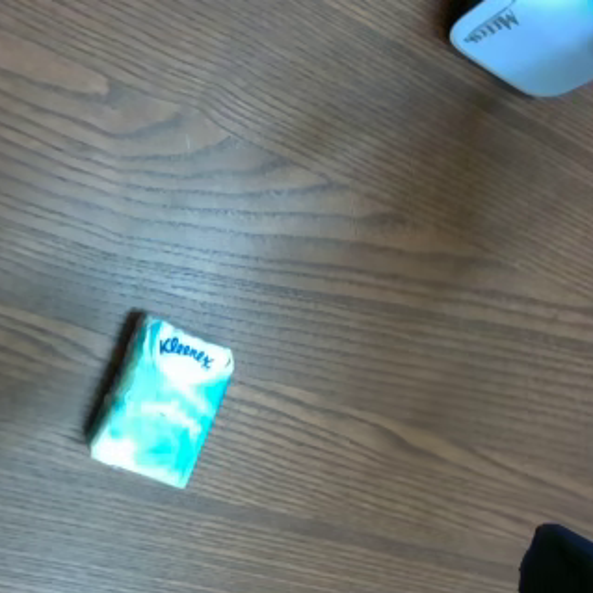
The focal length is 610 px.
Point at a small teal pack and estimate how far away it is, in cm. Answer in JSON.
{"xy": [153, 426], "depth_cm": 29.6}
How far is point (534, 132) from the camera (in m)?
0.39
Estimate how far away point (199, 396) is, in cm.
30.2
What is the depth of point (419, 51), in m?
0.36
